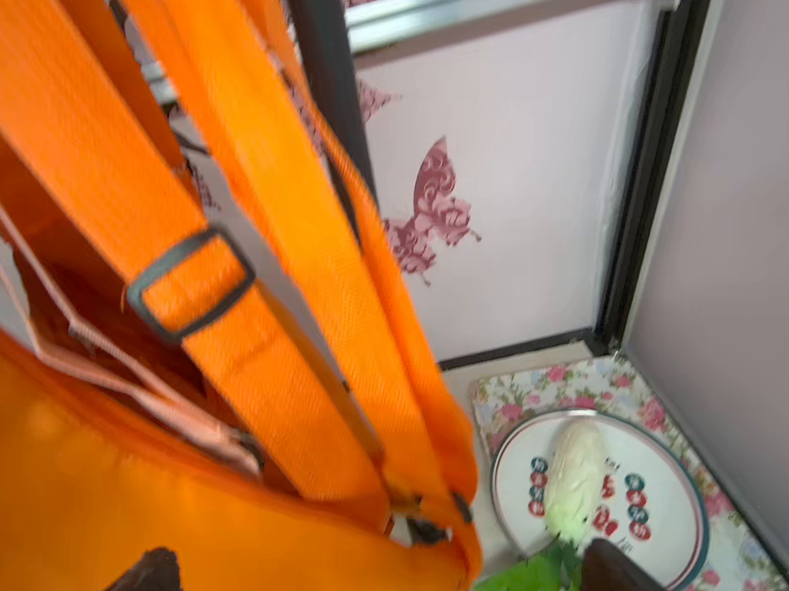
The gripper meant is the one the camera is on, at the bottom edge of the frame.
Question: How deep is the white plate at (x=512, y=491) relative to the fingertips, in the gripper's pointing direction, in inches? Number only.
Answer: 11.3

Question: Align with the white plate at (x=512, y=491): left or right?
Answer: right

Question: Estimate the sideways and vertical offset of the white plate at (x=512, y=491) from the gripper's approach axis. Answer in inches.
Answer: 5.9 to the right and 10.8 down

